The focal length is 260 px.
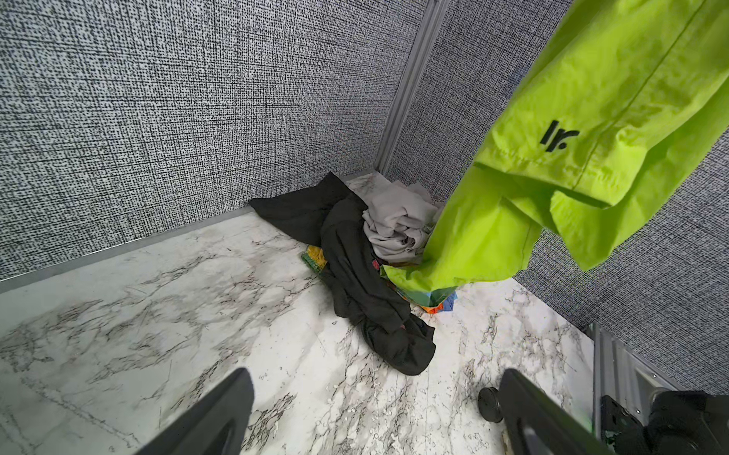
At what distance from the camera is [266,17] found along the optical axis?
411mm

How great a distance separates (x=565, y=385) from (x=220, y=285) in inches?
25.13

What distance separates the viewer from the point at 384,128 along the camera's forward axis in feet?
2.63

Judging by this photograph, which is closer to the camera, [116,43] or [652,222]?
[116,43]

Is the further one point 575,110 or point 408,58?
point 408,58

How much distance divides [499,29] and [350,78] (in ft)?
1.14

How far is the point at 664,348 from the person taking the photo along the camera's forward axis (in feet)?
1.81

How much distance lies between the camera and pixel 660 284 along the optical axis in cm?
52.8

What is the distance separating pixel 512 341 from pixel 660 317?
36.5 centimetres

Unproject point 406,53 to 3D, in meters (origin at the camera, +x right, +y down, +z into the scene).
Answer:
(0.111, -0.424, 0.680)

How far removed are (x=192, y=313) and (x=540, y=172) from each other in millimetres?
450

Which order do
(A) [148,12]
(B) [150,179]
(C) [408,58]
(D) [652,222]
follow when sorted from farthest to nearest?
1. (C) [408,58]
2. (D) [652,222]
3. (B) [150,179]
4. (A) [148,12]

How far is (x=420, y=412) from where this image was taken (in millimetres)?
360

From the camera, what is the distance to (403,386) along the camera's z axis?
0.38 meters

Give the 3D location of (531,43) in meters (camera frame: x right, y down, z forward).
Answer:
(0.357, -0.368, 0.547)

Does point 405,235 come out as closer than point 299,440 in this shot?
No

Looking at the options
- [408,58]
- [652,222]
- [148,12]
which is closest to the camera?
[148,12]

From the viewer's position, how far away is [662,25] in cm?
17.9

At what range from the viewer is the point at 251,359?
0.35 metres

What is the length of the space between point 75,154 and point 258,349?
329 millimetres

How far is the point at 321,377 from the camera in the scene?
0.35 metres

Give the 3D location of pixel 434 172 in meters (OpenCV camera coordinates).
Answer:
(0.215, -0.155, 0.775)

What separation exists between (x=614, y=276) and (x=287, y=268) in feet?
2.39
